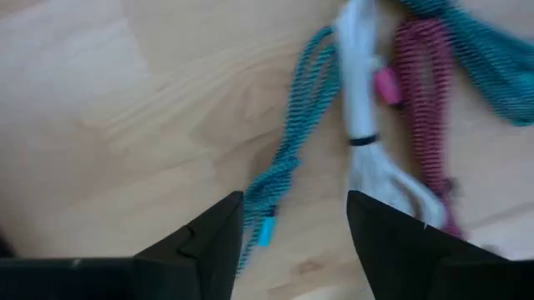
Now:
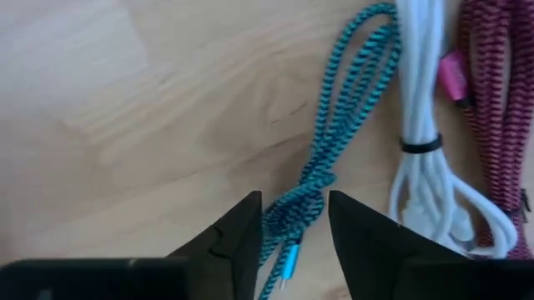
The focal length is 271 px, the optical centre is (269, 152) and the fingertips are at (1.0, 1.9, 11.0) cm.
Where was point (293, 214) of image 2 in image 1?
[265, 190]
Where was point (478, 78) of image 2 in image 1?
[406, 88]
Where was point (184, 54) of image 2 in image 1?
[178, 67]
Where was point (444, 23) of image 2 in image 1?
[373, 48]
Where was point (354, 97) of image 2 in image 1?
[312, 102]
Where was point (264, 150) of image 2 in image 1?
[241, 144]
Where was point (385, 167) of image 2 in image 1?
[338, 155]
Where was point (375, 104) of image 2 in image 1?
[328, 107]
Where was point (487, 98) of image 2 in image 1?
[412, 103]
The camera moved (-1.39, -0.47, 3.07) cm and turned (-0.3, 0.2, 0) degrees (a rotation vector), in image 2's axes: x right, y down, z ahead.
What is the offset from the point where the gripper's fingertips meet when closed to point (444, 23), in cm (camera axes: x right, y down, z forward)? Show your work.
In image 1: (373, 48)
Lens distortion: small
With the camera's turn undone = (373, 48) rotated by (0.3, -0.2, 0) degrees = (372, 47)
Parallax in x = 372 − 444 = -72 px
Pixels from centre = 372 − 269 = 103 px
Depth = (focal length × move right − pixels from centre × move ahead) / parallax = (271 × (-1.39) − 103 × 3.07) / (-72) = (-376.69 − 316.21) / (-72) = -692.9 / (-72) = 9.6 cm
Right of the camera = (x − centre x) × depth / focal length = (444 − 269) × 9.6 / 271 = 6.2 cm
Down from the camera = (y − centre y) × depth / focal length = (23 − 152) × 9.6 / 271 = -4.6 cm
From the fingertips = (right, down, depth) − fingertips = (6.2, -4.6, 9.6) − (1.0, 1.9, 11.0) = (5.2, -6.5, -1.4) cm
Between the fingers? no
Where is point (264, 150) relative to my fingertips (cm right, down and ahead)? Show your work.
In image 1: (241, 144)
Lens distortion: small
With the camera's turn undone = (241, 144) rotated by (0.3, -0.2, 0) degrees = (240, 143)
Parallax in x = 240 − 264 = -24 px
Pixels from centre = 240 − 269 = -29 px
Depth = (focal length × move right − pixels from centre × move ahead) / parallax = (271 × (-1.39) − (-29) × 3.07) / (-24) = (-376.69 − (-89.03)) / (-24) = -287.66 / (-24) = 12.0 cm
Right of the camera = (x − centre x) × depth / focal length = (264 − 269) × 12.0 / 271 = -0.2 cm
Down from the camera = (y − centre y) × depth / focal length = (150 − 152) × 12.0 / 271 = -0.1 cm
From the fingertips = (right, down, depth) − fingertips = (-0.2, -0.1, 12.0) − (1.0, 1.9, 11.0) = (-1.2, -2.0, 1.0) cm
Between the fingers? no
